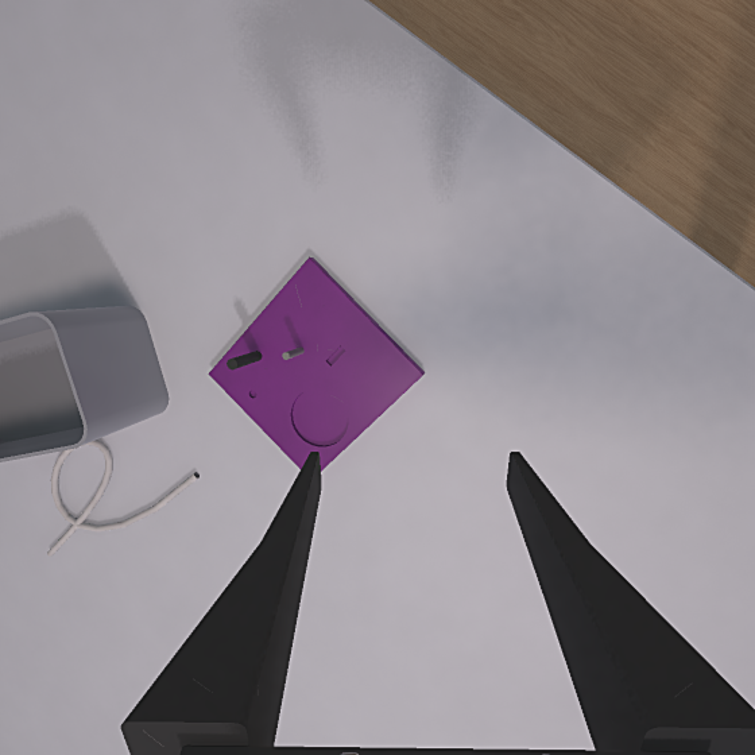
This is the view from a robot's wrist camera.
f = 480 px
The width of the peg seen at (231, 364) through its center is 0.8 cm.
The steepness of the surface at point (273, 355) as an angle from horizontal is 0°.
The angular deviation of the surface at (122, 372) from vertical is 0°.
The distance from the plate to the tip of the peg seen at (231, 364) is 3.8 cm.
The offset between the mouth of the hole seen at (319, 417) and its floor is 0.4 cm.
